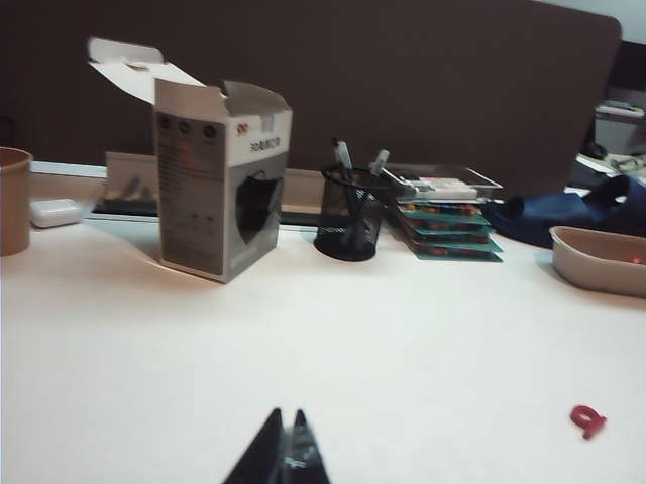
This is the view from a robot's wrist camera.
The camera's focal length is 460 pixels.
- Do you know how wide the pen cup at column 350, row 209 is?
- 0.076 m.
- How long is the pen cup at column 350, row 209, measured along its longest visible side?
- 0.120 m.
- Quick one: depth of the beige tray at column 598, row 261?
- 0.572 m.
